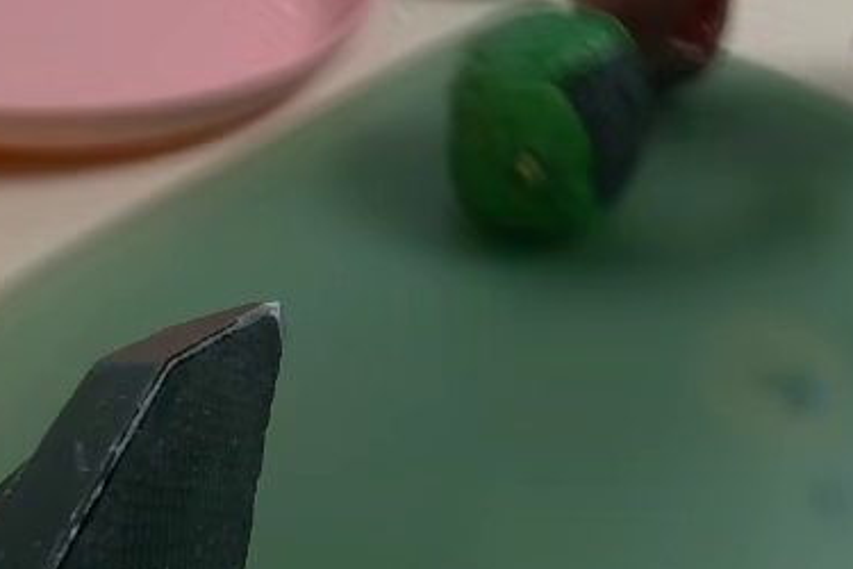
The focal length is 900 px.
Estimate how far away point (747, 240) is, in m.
0.263
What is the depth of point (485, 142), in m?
0.217
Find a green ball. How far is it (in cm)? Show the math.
Position in the image: (551, 105)
Edges: (545, 238), (556, 9)
Apparent size = √((556 - 545)² + (238 - 9)²) = 229 px
Real size ≈ 5.9 cm
Distance = focal length · real size / apparent size = 900 · 5.9 / 229 = 23.2 cm
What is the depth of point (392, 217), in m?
0.241
